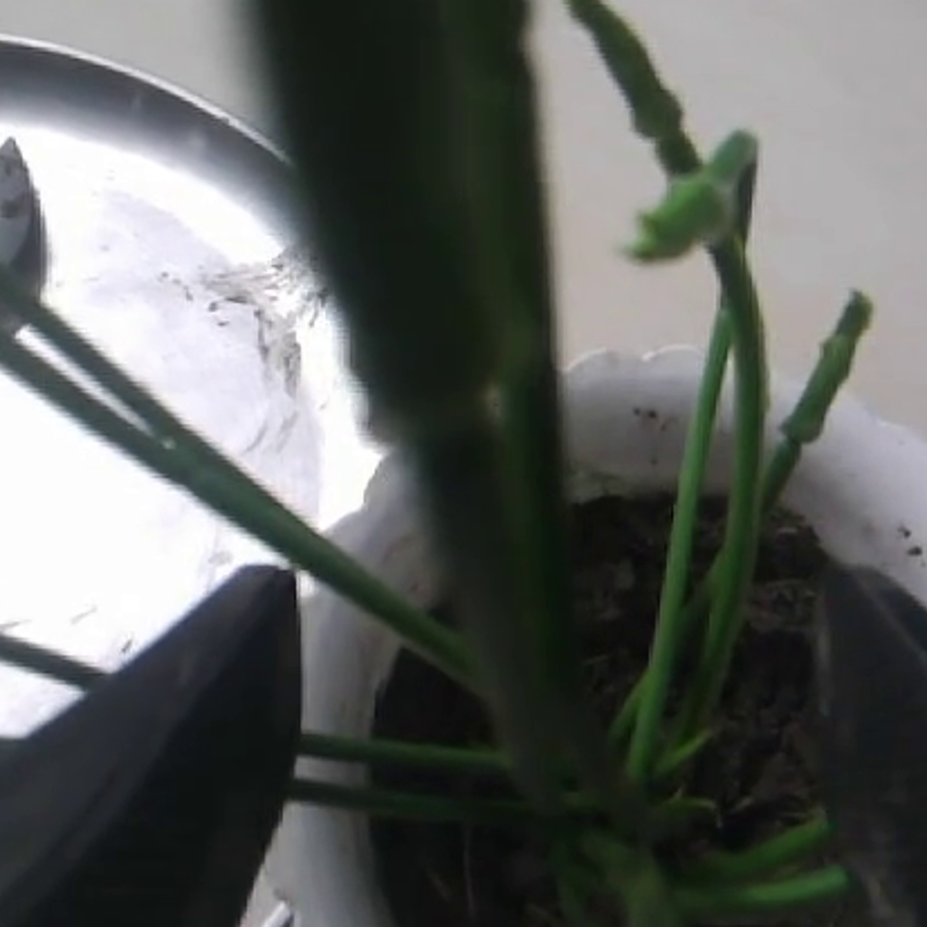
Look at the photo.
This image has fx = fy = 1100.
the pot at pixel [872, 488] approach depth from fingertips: 67 millimeters
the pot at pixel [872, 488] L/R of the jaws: right
